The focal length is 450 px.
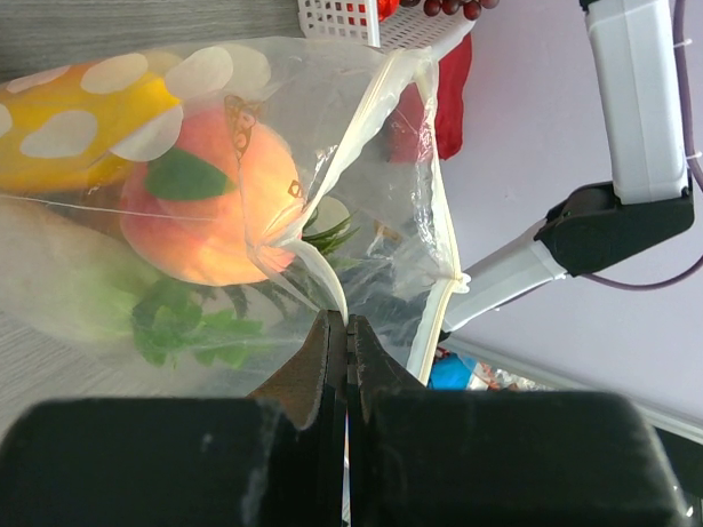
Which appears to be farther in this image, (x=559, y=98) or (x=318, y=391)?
(x=559, y=98)

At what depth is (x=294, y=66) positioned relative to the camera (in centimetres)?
18.3

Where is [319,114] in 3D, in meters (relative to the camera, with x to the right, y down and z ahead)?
(-0.012, -0.055, 0.165)

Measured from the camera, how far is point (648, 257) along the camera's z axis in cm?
73.5

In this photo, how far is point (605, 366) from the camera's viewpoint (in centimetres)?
86.6

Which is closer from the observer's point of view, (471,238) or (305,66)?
(305,66)

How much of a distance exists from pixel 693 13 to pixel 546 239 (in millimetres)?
430

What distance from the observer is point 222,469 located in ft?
0.101

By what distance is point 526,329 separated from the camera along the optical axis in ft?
3.024

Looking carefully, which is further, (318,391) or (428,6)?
(428,6)

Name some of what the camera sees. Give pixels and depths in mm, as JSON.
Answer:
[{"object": "zipper", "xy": [372, 121], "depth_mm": 159}]

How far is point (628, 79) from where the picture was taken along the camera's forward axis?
0.366 meters

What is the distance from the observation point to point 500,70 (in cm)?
75.3

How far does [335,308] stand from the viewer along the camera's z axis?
13.4 cm

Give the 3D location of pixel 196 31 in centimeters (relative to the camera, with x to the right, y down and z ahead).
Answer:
(-11.8, -17.6, 33.7)

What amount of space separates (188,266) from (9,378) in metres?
0.212

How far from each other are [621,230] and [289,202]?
381 millimetres

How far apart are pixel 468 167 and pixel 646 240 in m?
0.479
